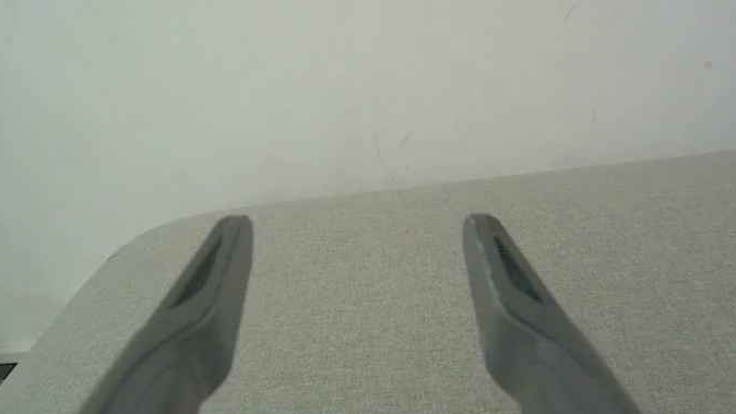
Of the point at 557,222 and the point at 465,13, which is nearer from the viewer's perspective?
the point at 557,222

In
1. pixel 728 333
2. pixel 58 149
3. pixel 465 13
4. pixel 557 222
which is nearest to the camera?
pixel 728 333

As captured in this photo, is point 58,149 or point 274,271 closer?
point 274,271

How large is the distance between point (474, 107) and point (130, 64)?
40.7cm

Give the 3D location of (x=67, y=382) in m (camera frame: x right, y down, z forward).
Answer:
(-0.205, 0.120, 0.368)

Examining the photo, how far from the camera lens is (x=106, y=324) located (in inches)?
16.31

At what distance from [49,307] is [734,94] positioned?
3.241ft

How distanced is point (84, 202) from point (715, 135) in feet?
2.667

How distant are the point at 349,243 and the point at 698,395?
0.256 m

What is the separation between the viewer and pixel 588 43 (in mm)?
580

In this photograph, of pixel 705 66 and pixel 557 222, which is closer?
pixel 557 222

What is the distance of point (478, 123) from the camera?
2.083 ft

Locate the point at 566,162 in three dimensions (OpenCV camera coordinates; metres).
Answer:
(0.245, -0.056, 0.651)

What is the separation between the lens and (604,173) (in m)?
0.445

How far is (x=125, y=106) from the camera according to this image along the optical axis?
0.651 meters

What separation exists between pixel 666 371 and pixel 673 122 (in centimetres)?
45.0

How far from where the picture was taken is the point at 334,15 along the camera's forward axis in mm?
579

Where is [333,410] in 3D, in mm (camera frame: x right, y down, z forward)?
(-19, 112, 298)

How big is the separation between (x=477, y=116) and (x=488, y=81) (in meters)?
0.044

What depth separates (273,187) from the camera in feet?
2.292

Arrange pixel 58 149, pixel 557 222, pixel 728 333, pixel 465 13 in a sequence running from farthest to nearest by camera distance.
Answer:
pixel 58 149
pixel 465 13
pixel 557 222
pixel 728 333

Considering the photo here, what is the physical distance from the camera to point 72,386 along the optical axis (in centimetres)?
36.2

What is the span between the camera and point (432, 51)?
598 millimetres
